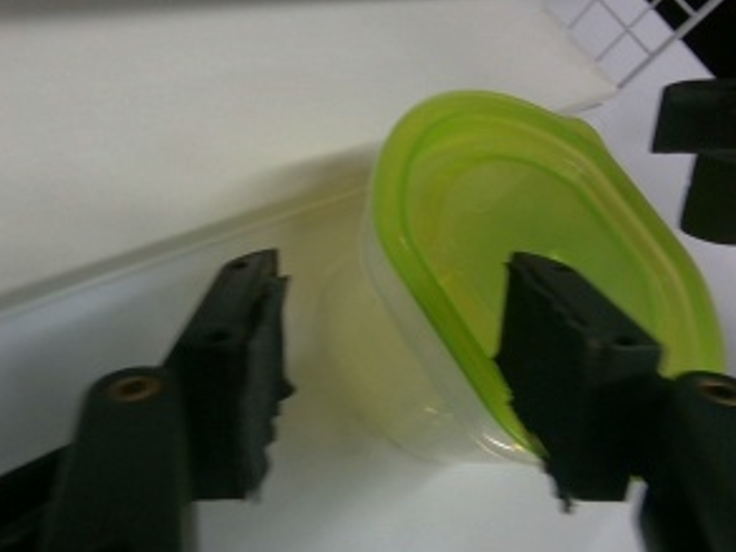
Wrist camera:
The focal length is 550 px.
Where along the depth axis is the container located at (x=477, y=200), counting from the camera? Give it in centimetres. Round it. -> 15 cm
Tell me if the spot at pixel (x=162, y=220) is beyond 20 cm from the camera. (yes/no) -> no
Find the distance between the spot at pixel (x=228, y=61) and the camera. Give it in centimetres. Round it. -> 18 cm
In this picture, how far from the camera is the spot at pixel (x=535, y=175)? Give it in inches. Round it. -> 6 in
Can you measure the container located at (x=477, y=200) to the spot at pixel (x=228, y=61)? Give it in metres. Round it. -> 0.10 m
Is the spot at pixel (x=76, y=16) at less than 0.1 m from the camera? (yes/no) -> no
